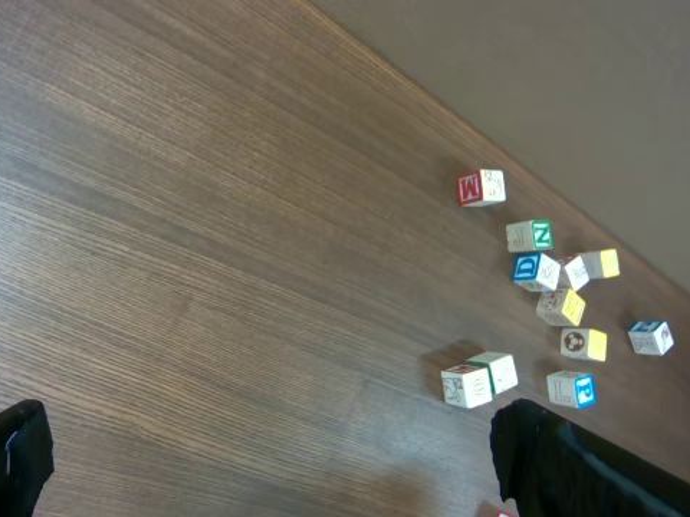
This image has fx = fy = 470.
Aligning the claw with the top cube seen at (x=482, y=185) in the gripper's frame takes 191 mm right and 59 mm down.
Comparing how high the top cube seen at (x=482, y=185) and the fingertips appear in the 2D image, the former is higher.
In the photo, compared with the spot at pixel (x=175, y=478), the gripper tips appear higher.
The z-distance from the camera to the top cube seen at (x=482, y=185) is 439 mm.
